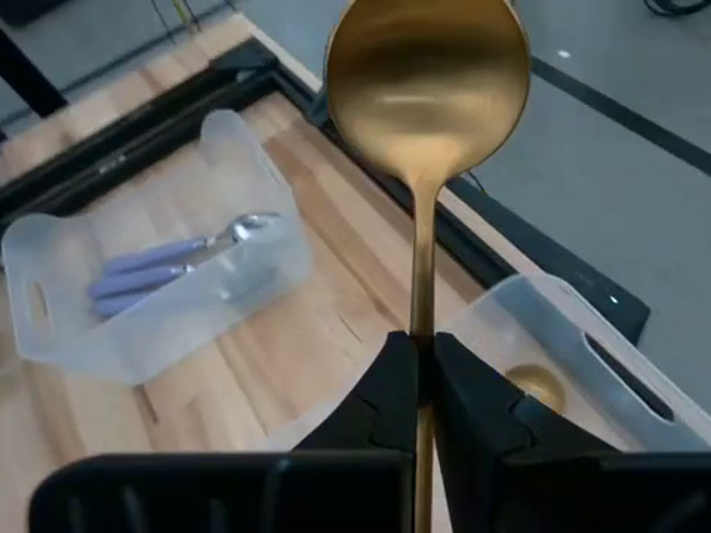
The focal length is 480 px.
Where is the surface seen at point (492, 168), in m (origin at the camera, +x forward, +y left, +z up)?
(1.405, -0.405, 0.290)

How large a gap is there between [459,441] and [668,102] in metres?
1.683

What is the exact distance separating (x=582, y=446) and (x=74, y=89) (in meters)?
2.532

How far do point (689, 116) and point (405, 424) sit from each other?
1.670m

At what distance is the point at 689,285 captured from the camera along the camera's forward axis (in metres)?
1.088

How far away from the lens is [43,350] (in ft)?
1.038

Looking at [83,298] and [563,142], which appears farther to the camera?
[563,142]

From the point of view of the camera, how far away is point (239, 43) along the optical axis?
53.8 cm

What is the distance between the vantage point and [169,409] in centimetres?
34.8

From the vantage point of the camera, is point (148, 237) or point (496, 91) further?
point (148, 237)

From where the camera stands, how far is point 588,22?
65.17 inches

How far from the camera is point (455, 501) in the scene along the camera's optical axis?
0.084m

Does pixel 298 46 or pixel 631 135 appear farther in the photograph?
pixel 298 46

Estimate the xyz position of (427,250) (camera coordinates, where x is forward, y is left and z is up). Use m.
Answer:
(0.099, -0.015, 0.003)

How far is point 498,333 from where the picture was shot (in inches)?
12.58

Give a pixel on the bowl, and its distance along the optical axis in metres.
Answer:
(425,67), 0.103 metres

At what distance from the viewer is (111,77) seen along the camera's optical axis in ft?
6.915

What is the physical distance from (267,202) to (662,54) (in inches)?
64.44

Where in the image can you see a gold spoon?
(538, 388)
